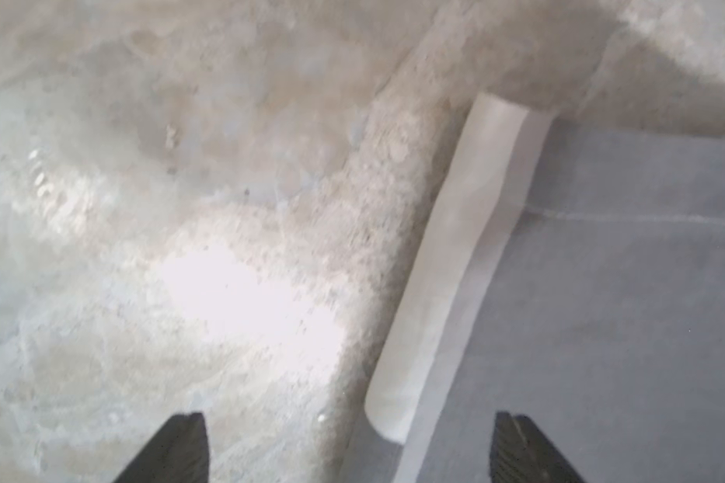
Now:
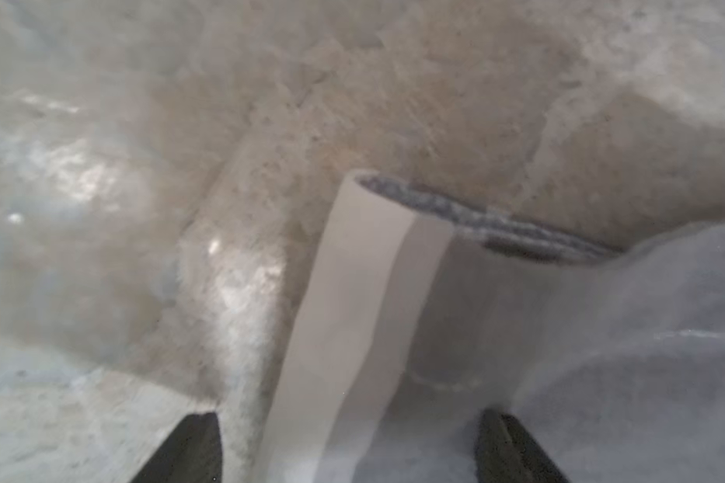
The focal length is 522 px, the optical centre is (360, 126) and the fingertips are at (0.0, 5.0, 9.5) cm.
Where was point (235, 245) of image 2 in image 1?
[406, 109]
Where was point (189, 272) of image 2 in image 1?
[374, 126]
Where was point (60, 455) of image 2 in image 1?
[252, 268]
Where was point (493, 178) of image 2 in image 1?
[570, 82]
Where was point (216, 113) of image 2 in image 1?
[415, 12]
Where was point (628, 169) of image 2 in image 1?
[652, 87]
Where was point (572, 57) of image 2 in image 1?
[625, 5]
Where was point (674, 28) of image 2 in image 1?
out of view
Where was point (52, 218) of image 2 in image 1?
[300, 72]
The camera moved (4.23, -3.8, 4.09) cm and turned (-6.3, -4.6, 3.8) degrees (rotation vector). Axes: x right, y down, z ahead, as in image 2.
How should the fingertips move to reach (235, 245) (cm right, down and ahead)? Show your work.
Same point in image 1: (406, 109)
Lens distortion: small
With the camera's turn undone = (406, 109) rotated by (6.3, 4.6, -3.8) degrees = (446, 46)
Disparity in x = 446 − 235 = 211 px
Pixels from centre = 446 − 360 = 86 px
Depth = (focal length × move right − pixels from centre × move ahead) ÷ disparity = (522 × 4.23 − 86 × 4.09) ÷ 211 = (2208.06 − 351.74) ÷ 211 = 1856.32 ÷ 211 = 8.8 cm
Right of the camera = (x − centre x) × depth ÷ focal length = (235 − 360) × 8.8 ÷ 522 = -2.1 cm
Down from the camera = (y − centre y) × depth ÷ focal length = (245 − 126) × 8.8 ÷ 522 = 2.0 cm
Offset = (right, down, depth) − fingertips = (-2.1, 2.0, 8.8) − (0.0, 5.0, 9.5) = (-2.1, -3.0, -0.7) cm
Would the fingertips close on that exact spot? no
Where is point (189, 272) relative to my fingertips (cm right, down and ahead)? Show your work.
Same point in image 1: (374, 126)
Lens distortion: small
With the camera's turn undone = (374, 126) rotated by (6.3, 4.6, -3.8) degrees = (414, 66)
Disparity in x = 414 − 189 = 225 px
Pixels from centre = 414 − 360 = 54 px
Depth = (focal length × move right − pixels from centre × move ahead) ÷ disparity = (522 × 4.23 − 54 × 4.09) ÷ 225 = (2208.06 − 220.86) ÷ 225 = 1987.2 ÷ 225 = 8.8 cm
Right of the camera ≈ -2.9 cm
Down from the camera ≈ 2.3 cm
Offset = (right, down, depth) − fingertips = (-2.9, 2.3, 8.8) − (0.0, 5.0, 9.5) = (-2.9, -2.7, -0.7) cm
Would the fingertips close on that exact spot? no
